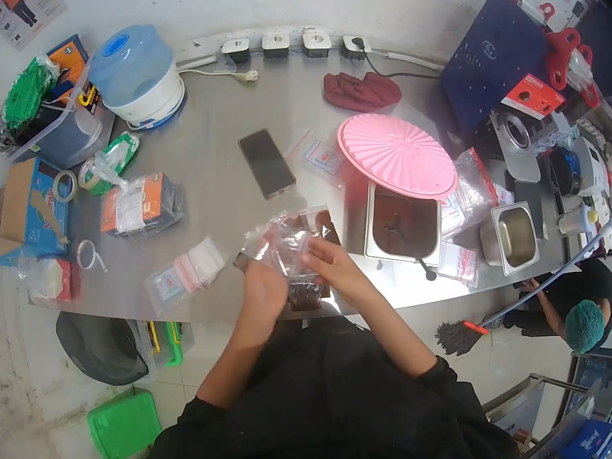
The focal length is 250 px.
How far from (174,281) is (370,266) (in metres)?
0.507

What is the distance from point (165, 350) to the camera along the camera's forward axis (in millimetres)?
937

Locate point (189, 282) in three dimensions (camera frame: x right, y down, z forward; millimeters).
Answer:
(-250, 111, 494)

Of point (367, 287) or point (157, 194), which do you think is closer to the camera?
point (367, 287)

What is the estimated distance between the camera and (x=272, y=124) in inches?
35.46

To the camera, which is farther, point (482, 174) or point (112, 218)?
point (482, 174)

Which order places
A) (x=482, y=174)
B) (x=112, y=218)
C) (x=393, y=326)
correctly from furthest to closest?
(x=482, y=174) → (x=112, y=218) → (x=393, y=326)

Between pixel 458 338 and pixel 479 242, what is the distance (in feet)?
3.349

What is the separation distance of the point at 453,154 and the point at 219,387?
2.993ft

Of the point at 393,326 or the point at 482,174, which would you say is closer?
the point at 393,326

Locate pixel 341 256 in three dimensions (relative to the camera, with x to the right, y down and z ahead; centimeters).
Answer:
(5.1, 3.9, 36.2)

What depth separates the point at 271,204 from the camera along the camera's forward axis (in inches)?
39.84

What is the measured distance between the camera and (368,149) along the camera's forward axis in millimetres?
491

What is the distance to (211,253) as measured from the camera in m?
0.507

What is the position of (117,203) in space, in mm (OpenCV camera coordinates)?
(-427, -66, 458)

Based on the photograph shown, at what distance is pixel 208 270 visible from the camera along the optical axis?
499 mm

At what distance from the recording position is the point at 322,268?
341 mm

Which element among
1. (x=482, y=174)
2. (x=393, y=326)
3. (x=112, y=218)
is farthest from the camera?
(x=482, y=174)

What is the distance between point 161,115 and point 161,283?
455mm

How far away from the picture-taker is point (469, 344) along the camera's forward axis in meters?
1.242

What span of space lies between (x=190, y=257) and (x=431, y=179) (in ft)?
1.736

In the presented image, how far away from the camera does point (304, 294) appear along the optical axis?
0.502m

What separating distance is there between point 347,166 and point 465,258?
0.364 metres
